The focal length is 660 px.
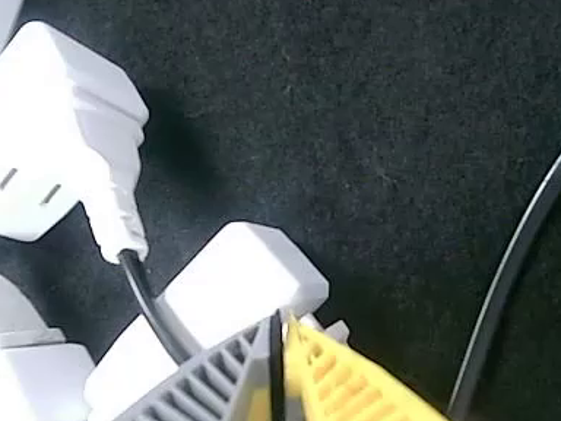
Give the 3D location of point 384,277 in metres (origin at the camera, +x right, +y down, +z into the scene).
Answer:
(0.023, 0.015, 0.146)

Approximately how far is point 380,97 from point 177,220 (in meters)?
0.057

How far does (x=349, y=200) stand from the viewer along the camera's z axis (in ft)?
0.499

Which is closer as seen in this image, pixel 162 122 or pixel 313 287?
pixel 313 287

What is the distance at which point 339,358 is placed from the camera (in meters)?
0.117

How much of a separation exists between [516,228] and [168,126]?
0.288ft

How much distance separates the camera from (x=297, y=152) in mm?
158

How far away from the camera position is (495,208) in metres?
0.142

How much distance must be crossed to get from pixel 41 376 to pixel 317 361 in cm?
6.2

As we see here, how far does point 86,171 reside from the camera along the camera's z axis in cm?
14.1

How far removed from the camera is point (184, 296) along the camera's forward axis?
0.437 ft

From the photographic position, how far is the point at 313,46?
16.3cm

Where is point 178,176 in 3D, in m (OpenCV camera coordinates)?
(-0.025, -0.008, 0.166)

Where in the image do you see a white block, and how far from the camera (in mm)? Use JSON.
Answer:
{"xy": [238, 287], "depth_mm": 130}

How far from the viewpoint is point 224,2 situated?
6.78 inches

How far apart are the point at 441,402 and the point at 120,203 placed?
79 millimetres

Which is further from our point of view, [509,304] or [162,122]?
[162,122]
